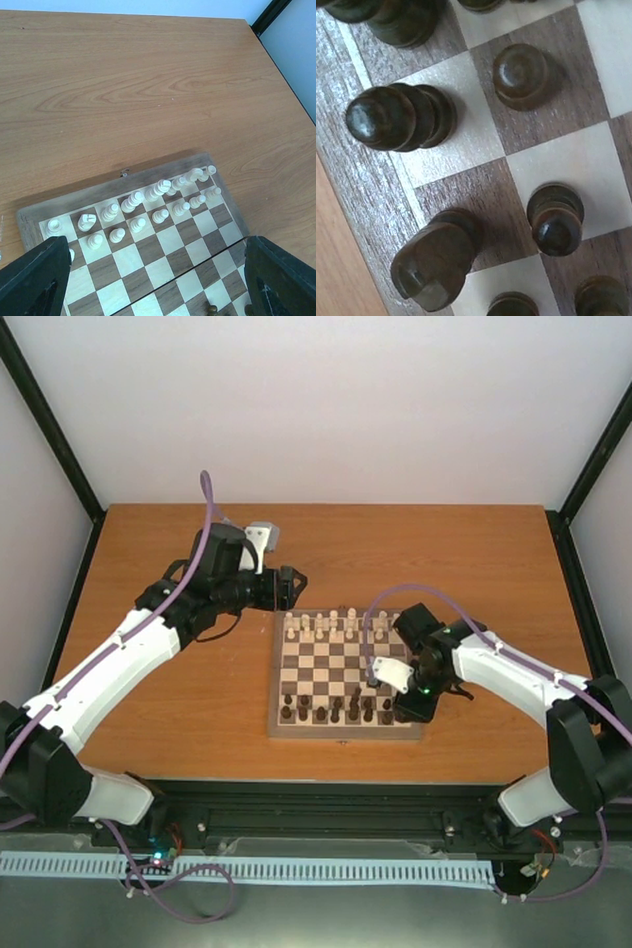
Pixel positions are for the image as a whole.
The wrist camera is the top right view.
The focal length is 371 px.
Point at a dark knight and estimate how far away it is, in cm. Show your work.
Location: (429, 259)
Endpoints: (409, 239), (468, 272)
Apparent span = sqrt((468 - 409)**2 + (272 - 239)**2) = 68 px
Real span ~ 1.6 cm
Depth = focal length * real span / apparent span = 371 * 1.6 / 68 = 8.7 cm
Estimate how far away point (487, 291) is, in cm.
11.6
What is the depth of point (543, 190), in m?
0.099
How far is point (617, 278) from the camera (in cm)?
11.0
